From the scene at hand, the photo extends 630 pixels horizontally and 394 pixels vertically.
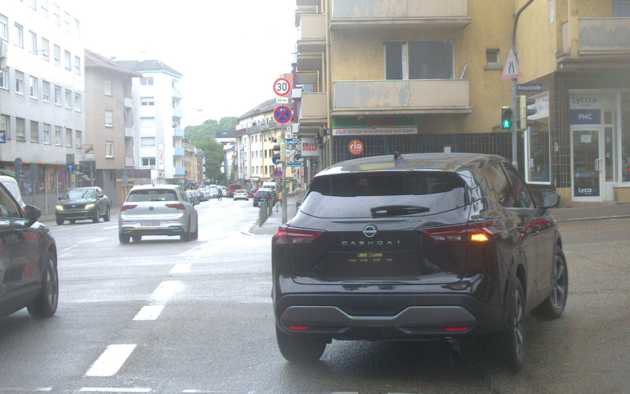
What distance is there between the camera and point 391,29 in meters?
39.3

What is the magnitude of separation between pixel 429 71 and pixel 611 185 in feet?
27.2

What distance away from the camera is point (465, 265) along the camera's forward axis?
799 cm

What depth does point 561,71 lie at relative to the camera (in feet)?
112

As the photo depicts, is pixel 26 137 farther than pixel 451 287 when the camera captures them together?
Yes

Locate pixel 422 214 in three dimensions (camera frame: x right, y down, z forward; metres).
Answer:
(0.72, 0.11, 8.02)

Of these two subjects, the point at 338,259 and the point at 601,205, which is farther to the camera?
the point at 601,205

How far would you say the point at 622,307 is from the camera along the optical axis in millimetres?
12020

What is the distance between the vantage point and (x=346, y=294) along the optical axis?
821 centimetres

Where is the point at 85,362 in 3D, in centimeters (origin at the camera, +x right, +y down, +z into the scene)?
(-182, 131, 949)

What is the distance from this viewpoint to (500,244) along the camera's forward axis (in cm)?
796

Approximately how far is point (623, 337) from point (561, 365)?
1.40m

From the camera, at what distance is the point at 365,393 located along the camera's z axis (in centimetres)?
808

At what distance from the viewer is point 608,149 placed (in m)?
34.1

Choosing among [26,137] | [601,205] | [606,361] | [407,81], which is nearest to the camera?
[606,361]

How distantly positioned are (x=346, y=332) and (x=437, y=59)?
106 feet

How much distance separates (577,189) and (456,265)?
2643 cm

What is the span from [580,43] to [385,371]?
2525 centimetres

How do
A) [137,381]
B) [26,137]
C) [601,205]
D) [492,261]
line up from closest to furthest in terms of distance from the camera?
[492,261] < [137,381] < [601,205] < [26,137]

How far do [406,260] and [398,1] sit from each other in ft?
101

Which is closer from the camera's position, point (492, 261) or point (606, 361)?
point (492, 261)

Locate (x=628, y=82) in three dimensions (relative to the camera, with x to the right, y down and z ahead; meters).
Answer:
(8.81, -3.19, 33.61)

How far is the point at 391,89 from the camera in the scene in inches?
1505
